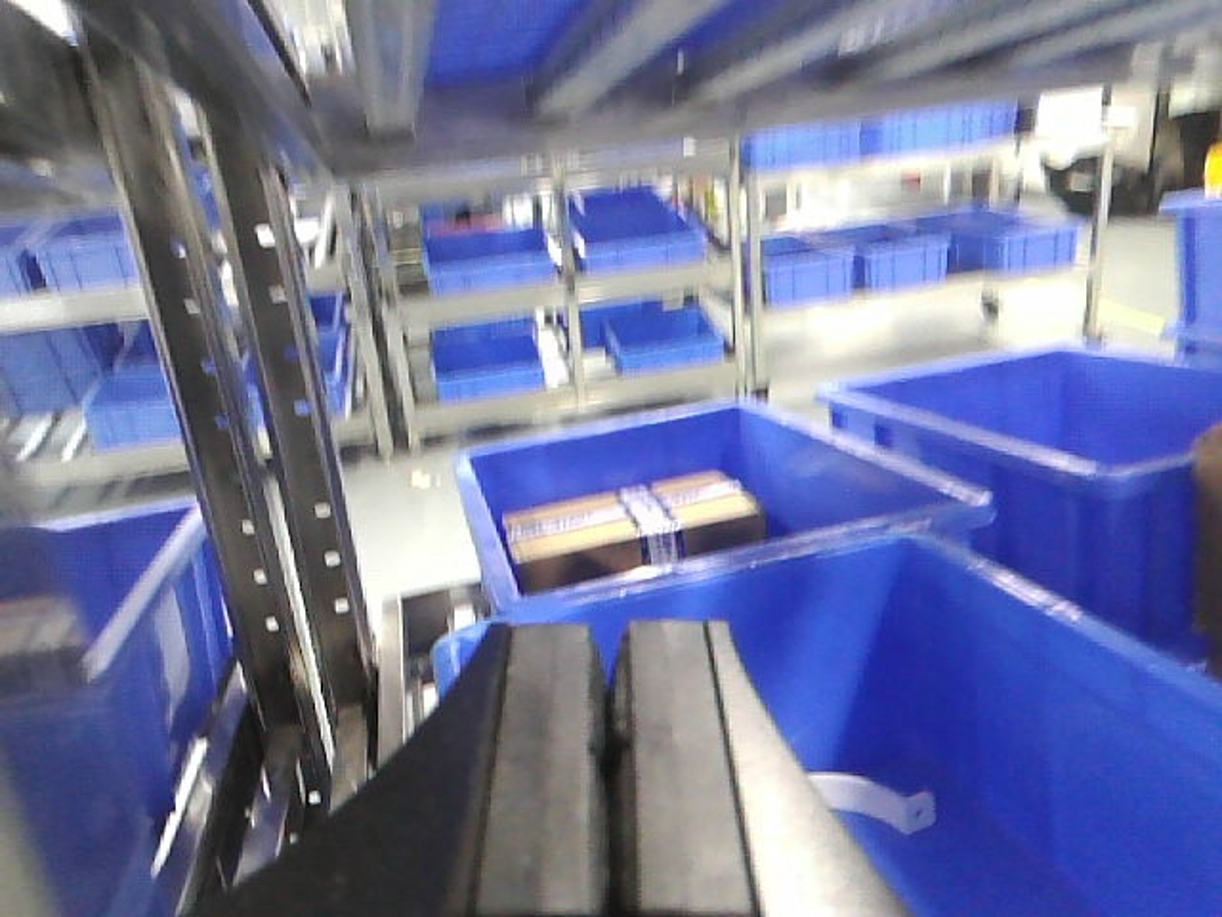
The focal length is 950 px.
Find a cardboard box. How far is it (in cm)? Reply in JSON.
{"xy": [718, 516], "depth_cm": 90.7}
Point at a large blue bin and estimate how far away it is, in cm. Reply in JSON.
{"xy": [913, 669], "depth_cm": 60.9}
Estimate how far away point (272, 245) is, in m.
0.750
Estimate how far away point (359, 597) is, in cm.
85.1
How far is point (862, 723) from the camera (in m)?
0.618
